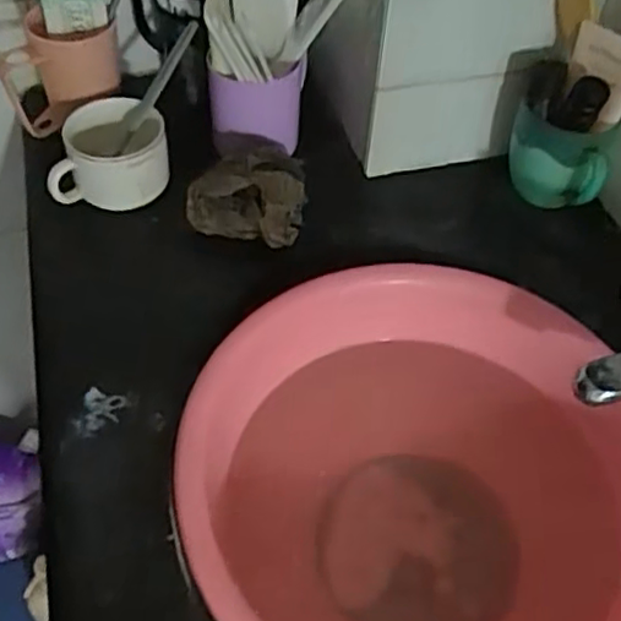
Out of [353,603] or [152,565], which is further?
[353,603]

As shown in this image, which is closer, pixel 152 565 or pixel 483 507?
pixel 152 565

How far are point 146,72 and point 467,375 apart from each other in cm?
46.8

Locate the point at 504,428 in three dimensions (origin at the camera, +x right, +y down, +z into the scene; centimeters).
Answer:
(15.7, 9.5, 64.4)

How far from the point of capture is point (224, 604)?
490 mm

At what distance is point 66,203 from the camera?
2.259ft

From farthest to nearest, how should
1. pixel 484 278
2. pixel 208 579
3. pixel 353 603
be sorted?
1. pixel 484 278
2. pixel 353 603
3. pixel 208 579

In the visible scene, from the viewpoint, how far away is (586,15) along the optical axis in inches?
25.04

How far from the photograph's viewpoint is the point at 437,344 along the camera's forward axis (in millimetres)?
680

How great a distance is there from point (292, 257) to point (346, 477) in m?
0.190

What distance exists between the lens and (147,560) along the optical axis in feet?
1.666

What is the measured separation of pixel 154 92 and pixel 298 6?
0.491 ft

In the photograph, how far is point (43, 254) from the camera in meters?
0.684

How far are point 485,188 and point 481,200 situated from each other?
2.1 cm

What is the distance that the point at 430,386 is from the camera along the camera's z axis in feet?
2.203

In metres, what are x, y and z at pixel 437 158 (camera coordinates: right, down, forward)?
(0.123, -0.146, 0.750)

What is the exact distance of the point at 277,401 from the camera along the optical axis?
0.675 metres

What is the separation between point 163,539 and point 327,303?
23.3 centimetres

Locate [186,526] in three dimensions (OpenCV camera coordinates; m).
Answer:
(-0.081, 0.141, 0.526)

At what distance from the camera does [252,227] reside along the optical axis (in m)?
0.648

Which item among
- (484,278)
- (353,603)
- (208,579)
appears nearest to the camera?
(208,579)

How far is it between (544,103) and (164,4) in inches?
14.36

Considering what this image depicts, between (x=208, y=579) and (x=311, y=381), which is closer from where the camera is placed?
(x=208, y=579)
